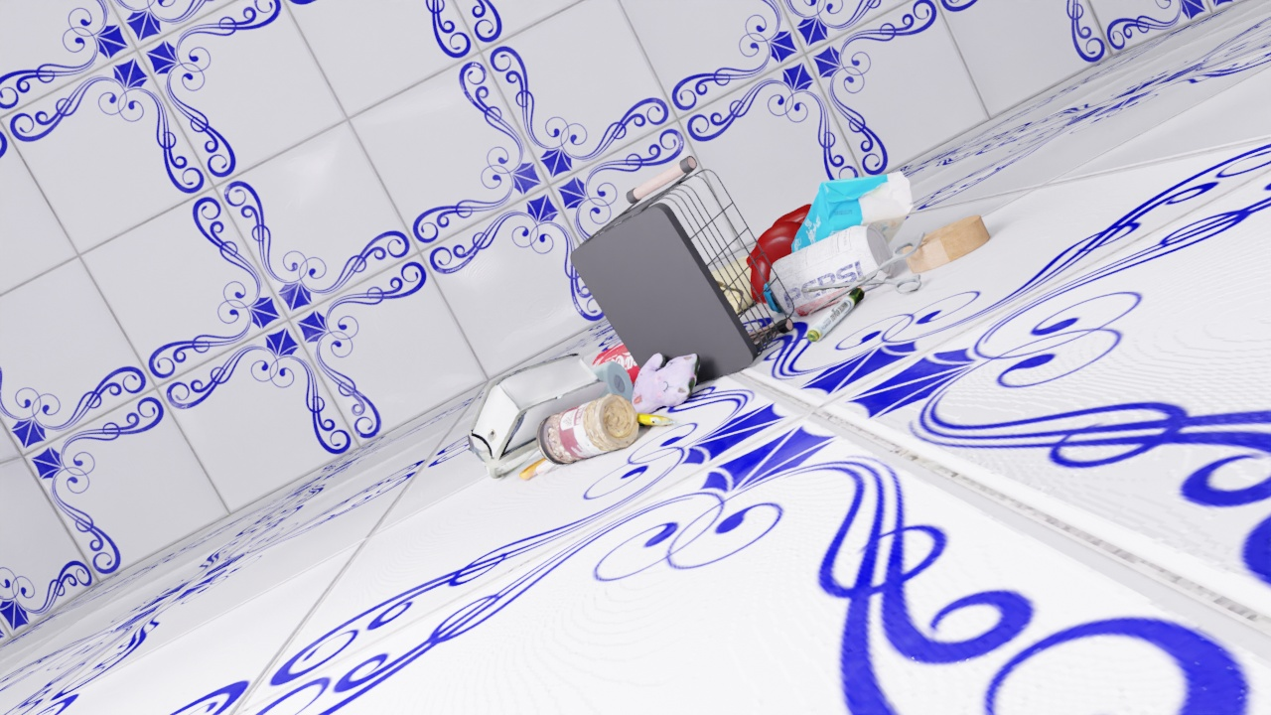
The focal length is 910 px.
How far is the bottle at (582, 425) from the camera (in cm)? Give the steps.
Opposite edges: (541, 449), (637, 413)
True size across the line of sight ≈ 10.8 cm
Size in pixels = √((637 − 541)² + (449 − 413)²) = 103 px
Distance from the camera = focal length × true size / size in pixels = 910 × 10.8 / 103 = 95.4 cm
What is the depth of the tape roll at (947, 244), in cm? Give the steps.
Opposite edges: (906, 261), (986, 227)
True size across the line of sight ≈ 10.0 cm
Size in pixels = √((986 − 906)² + (261 − 227)²) = 87 px
Distance from the camera = focal length × true size / size in pixels = 910 × 10.0 / 87 = 104.6 cm
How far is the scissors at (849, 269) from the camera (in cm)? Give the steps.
Opposite edges: (785, 279), (912, 249)
True size across the line of sight ≈ 14.5 cm
Size in pixels = √((912 − 785)² + (279 − 249)²) = 130 px
Distance from the camera = focal length × true size / size in pixels = 910 × 14.5 / 130 = 101.5 cm
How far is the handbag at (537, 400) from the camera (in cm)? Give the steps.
Opposite edges: (471, 451), (582, 358)
True size across the line of sight ≈ 16.9 cm
Size in pixels = √((582 − 471)² + (451 − 358)²) = 145 px
Distance from the camera = focal length × true size / size in pixels = 910 × 16.9 / 145 = 106.1 cm
